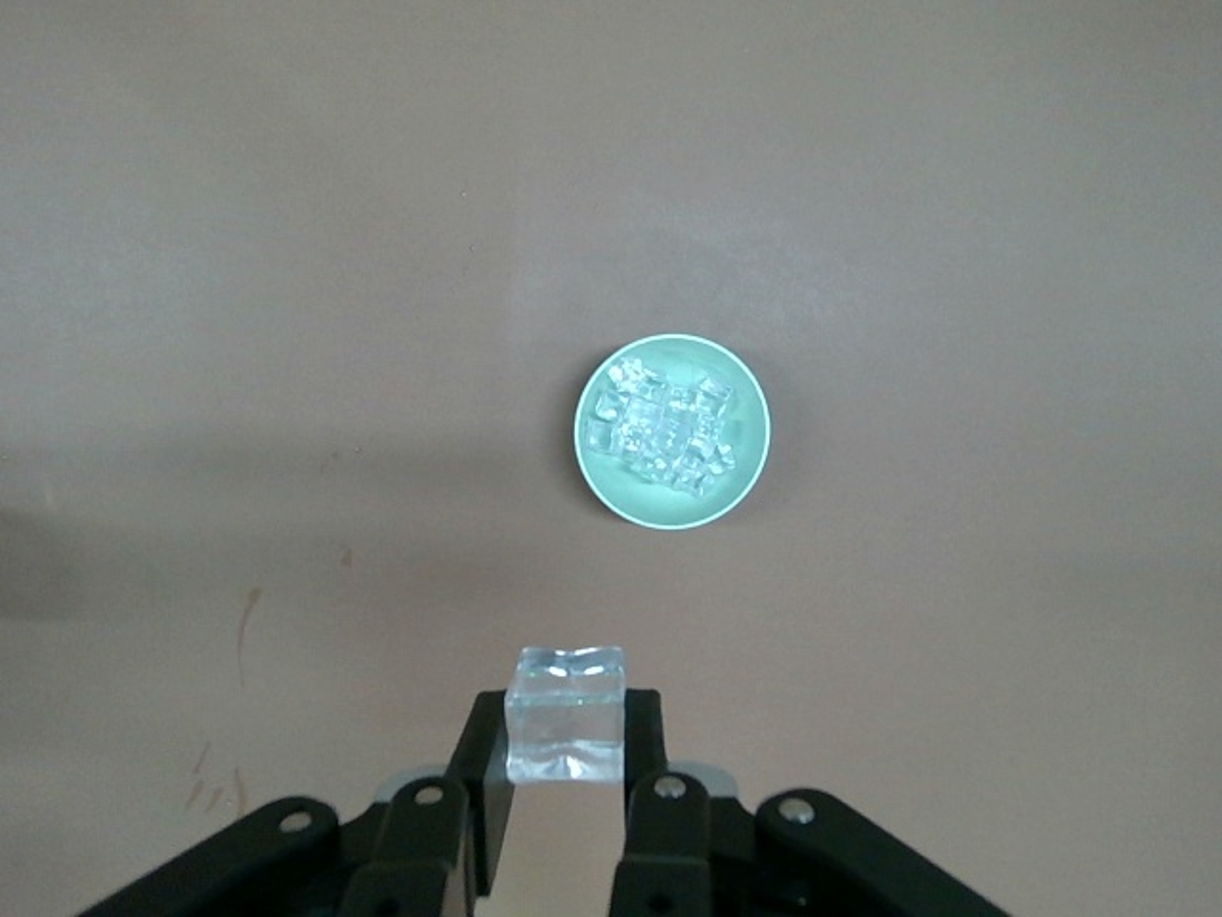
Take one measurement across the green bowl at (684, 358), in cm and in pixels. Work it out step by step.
Real span ≈ 13.7 cm
Edges: (673, 335), (673, 528)
Apparent span = 528 - 335 = 193 px
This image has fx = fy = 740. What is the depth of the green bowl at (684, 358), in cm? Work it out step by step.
Distance = focal length × real span / apparent span = 740 × 13.7 / 193 = 52.5 cm
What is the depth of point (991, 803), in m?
0.62
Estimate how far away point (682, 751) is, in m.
0.60
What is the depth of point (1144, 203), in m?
0.55
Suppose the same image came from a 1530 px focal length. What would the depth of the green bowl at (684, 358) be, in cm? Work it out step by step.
Distance = focal length × real span / apparent span = 1530 × 13.7 / 193 = 108.6 cm
